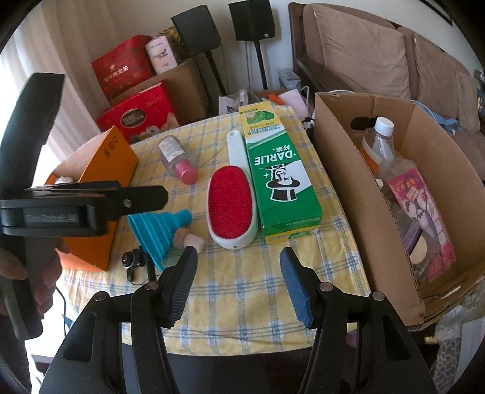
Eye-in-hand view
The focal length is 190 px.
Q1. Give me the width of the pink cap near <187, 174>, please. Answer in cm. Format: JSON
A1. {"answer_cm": 2.5}

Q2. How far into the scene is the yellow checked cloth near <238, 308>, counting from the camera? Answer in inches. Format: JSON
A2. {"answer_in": 6.1}

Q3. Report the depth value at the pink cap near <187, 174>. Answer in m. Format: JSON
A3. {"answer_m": 0.251}

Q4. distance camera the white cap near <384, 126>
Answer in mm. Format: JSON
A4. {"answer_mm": 185}

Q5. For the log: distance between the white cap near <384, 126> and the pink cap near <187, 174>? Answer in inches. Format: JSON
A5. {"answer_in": 11.4}

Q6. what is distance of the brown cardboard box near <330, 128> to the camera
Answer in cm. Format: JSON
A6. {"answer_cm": 22.4}

